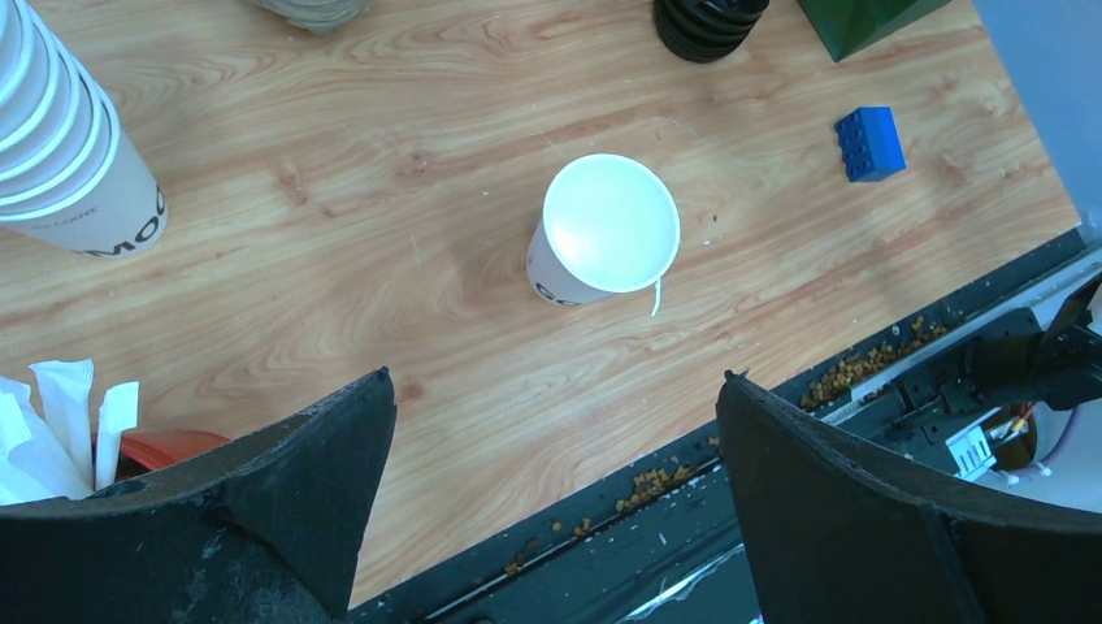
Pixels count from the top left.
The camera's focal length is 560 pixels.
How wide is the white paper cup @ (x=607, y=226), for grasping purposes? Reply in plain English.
The width across the white paper cup @ (x=607, y=226) works out to 9 centimetres.
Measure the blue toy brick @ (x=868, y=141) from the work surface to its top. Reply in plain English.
The blue toy brick @ (x=868, y=141) rises 3 centimetres from the work surface.
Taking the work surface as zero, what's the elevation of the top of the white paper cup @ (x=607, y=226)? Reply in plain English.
Measured up from the work surface, the highest point of the white paper cup @ (x=607, y=226) is at 11 centimetres.
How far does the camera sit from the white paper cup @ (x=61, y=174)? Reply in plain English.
Along the camera's viewing axis, the white paper cup @ (x=61, y=174) is 25 centimetres out.
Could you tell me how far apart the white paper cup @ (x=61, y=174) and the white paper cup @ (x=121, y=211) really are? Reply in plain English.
The vector from the white paper cup @ (x=61, y=174) to the white paper cup @ (x=121, y=211) has a length of 6 centimetres.
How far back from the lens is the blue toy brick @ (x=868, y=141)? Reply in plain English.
The estimated depth of the blue toy brick @ (x=868, y=141) from the camera is 52 centimetres.
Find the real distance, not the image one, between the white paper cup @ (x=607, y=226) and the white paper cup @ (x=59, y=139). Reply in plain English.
As the crow flies, the white paper cup @ (x=607, y=226) to the white paper cup @ (x=59, y=139) is 27 centimetres.
